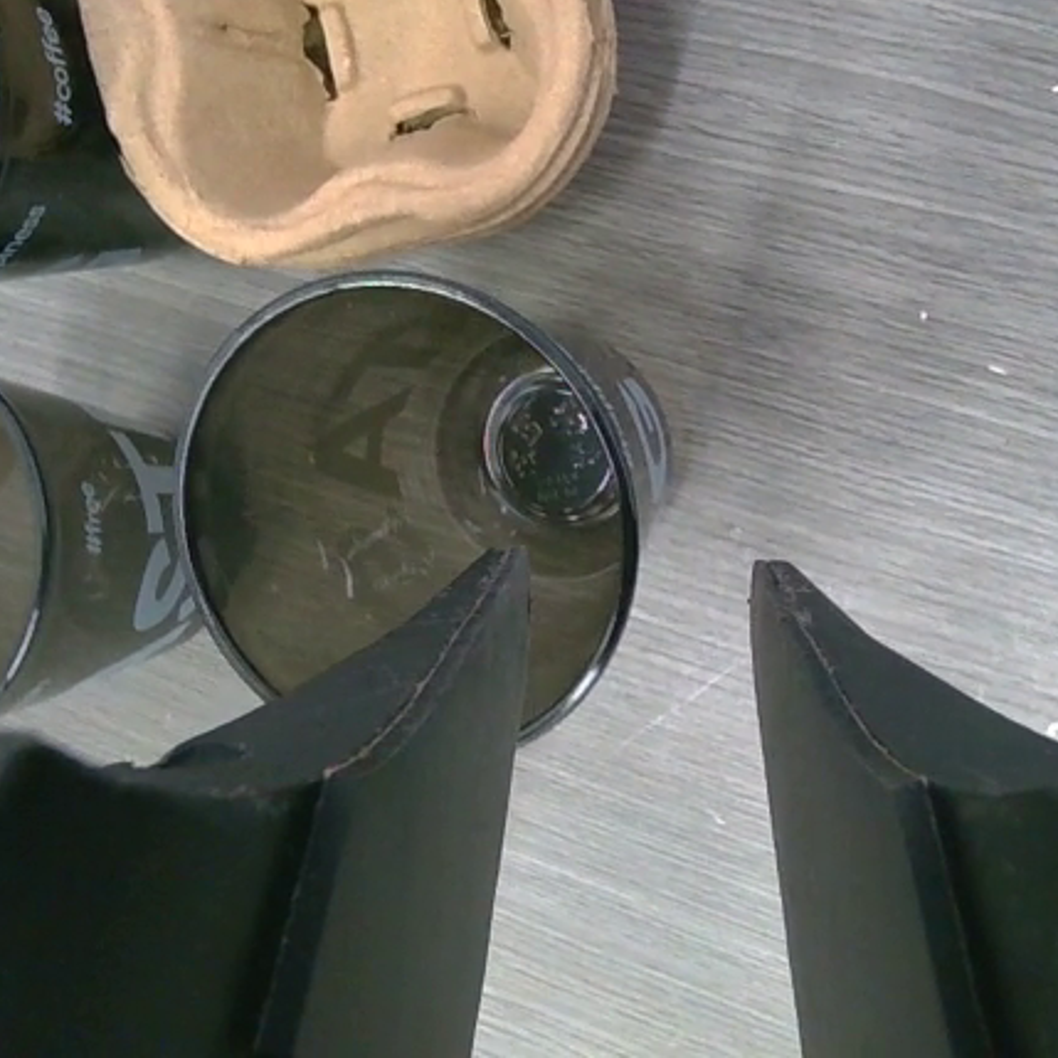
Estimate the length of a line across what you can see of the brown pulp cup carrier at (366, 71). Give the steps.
True size ≈ 10.7 cm
Opposite edges: (97, 71), (612, 71)
Size in pixels = 612 - 97 = 515 px
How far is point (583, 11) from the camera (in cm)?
17.7
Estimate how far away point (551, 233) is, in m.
0.25
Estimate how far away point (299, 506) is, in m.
0.20
